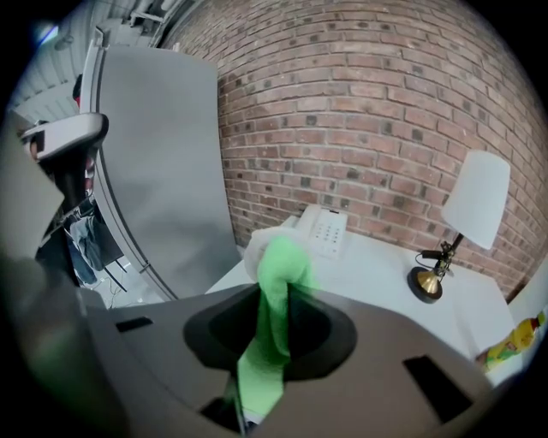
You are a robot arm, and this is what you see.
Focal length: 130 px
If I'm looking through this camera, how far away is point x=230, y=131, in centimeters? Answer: The camera is 57.0 cm from point x=230, y=131.
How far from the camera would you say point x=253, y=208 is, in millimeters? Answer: 725 mm, roughly.
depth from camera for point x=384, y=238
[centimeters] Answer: The depth is 43.1 cm.
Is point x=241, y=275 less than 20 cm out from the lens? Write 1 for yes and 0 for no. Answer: 0
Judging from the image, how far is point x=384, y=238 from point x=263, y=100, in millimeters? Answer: Estimated: 755 mm.
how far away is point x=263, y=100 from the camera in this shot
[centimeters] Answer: It's 42.6 cm away.
